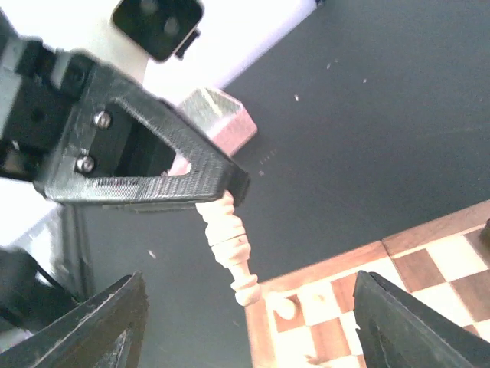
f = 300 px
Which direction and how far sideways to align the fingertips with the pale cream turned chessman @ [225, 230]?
left 1.0 centimeters
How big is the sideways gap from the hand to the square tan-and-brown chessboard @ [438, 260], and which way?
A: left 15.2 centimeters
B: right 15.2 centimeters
B: right 15.2 centimeters
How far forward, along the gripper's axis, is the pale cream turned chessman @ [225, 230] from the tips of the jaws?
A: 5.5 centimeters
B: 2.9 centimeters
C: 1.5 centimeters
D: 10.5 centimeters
B: 2.9 centimeters
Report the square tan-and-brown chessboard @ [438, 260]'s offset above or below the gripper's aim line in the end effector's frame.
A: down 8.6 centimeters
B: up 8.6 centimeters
A: down 8.6 centimeters
